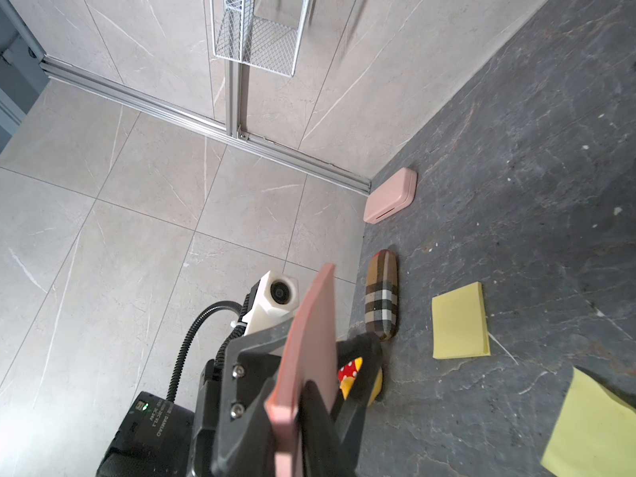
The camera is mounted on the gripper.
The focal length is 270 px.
Taken left-right from the claw, the curled yellow page at pixel (607, 439) is located 218 mm to the right.
The up/down offset of the curled yellow page at pixel (607, 439) from the tool axis, in the gripper frame, is 111 mm down.
The curled yellow page at pixel (607, 439) lies ahead of the gripper tips, along the gripper axis, by 48 mm.
